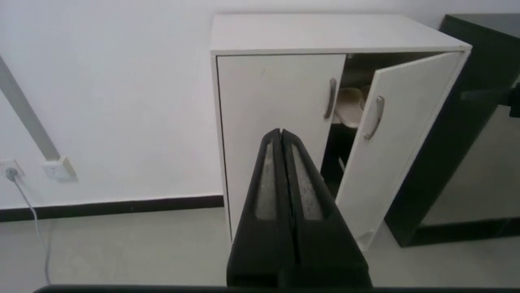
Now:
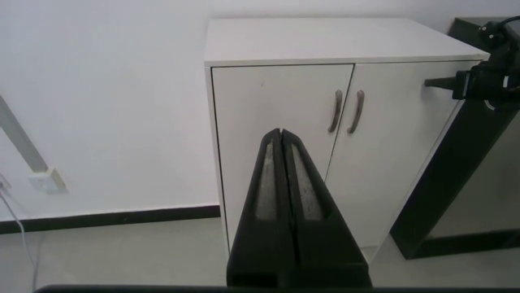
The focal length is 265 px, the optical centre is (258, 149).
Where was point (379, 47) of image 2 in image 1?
[371, 40]
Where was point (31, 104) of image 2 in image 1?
[47, 95]
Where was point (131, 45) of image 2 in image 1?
[141, 40]
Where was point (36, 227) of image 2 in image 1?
[48, 214]
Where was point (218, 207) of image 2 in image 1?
[221, 198]
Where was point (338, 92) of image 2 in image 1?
[332, 80]
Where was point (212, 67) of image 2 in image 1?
[217, 56]
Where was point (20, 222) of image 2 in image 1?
[34, 209]
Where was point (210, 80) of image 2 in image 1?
[216, 70]
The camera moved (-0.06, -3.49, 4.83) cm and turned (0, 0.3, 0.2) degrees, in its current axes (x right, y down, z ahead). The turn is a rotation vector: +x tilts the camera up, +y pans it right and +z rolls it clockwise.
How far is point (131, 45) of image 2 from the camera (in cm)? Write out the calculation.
Match in image 1: (141, 40)
Lens distortion: small
With the camera's turn undone = (141, 40) rotated by (0, -0.3, -0.2) degrees = (139, 40)
Parallax in x = 139 − 131 = 8 px, too small to triangulate
Depth by eye ≈ 69.7 cm
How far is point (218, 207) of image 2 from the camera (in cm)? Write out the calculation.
Match in image 1: (221, 198)
Lens distortion: small
With the camera's turn undone = (221, 198) rotated by (0, -0.3, -0.2) degrees = (220, 198)
Parallax in y = 198 − 207 = -9 px, too small to triangulate
Depth by eye ≈ 113.4 cm
